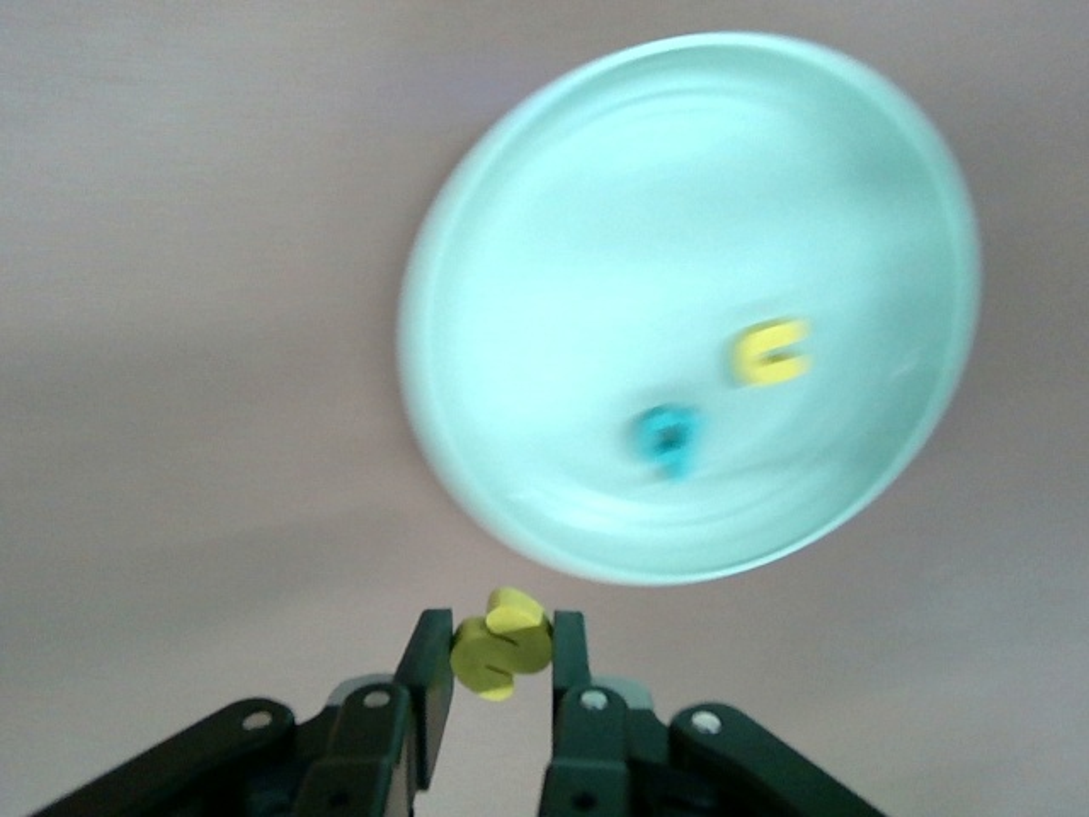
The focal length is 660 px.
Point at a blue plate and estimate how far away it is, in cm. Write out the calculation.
Pixel: (689, 298)
Endpoints: (689, 36), (689, 581)
Size in pixels = 581 - 36 = 545 px
Physical size ≈ 19.7 cm
Depth = focal length × physical size / size in pixels = 660 × 19.7 / 545 = 23.9 cm
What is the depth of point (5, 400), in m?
0.25
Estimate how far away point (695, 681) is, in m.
0.33
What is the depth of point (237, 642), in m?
0.30
